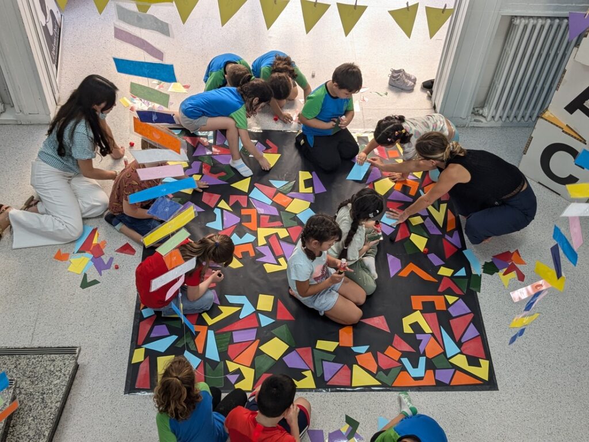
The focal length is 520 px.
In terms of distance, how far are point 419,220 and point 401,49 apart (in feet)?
6.83

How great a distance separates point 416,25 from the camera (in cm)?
509

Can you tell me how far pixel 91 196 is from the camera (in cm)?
323

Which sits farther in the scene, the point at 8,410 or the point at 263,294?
the point at 263,294

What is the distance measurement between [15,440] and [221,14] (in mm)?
2603

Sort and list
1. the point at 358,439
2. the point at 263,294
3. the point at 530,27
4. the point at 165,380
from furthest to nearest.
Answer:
the point at 530,27, the point at 263,294, the point at 358,439, the point at 165,380

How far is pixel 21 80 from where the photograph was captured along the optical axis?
11.7 feet

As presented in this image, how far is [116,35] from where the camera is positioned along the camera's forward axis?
9.37ft

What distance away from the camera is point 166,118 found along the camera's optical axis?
370cm

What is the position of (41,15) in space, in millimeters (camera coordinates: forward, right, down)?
(3744, -1804, -1463)

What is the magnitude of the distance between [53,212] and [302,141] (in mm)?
1702

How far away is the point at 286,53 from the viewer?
15.2 feet

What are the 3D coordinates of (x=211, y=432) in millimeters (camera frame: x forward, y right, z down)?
(2111, -332, 850)

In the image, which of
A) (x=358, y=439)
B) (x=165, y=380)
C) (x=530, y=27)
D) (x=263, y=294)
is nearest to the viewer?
(x=165, y=380)

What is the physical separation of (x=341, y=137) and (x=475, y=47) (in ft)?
3.71

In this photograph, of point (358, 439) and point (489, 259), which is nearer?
point (358, 439)

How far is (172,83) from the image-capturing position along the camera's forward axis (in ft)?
13.9

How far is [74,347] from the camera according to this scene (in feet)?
8.65

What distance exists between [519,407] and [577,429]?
272mm

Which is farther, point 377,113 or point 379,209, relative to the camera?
point 377,113

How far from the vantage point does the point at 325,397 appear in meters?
2.57

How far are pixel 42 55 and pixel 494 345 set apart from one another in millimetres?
3414

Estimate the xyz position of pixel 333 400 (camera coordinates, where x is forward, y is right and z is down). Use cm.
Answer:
(256, 19, 88)
